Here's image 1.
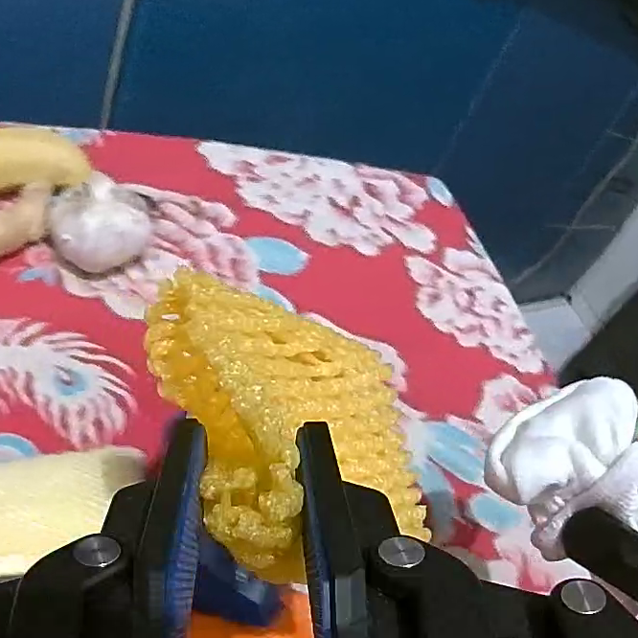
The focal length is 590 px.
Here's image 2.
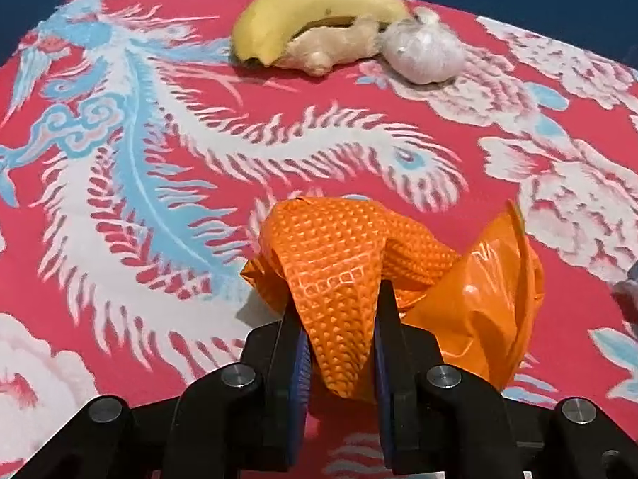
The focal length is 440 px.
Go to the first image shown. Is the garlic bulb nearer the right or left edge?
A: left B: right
A
